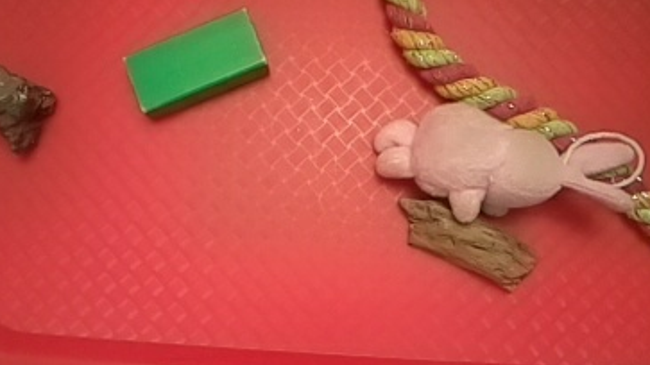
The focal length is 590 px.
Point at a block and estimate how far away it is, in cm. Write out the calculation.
Location: (213, 58)
Edges: (135, 88), (258, 40)
Apparent size = sqrt((258 - 135)^2 + (88 - 40)^2) = 132 px
Real size: about 6.5 cm
Distance from the camera = focal length * real size / apparent size = 590 * 6.5 / 132 = 29.1 cm
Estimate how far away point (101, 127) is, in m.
0.296
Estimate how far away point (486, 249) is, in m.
0.281
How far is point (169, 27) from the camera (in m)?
0.298
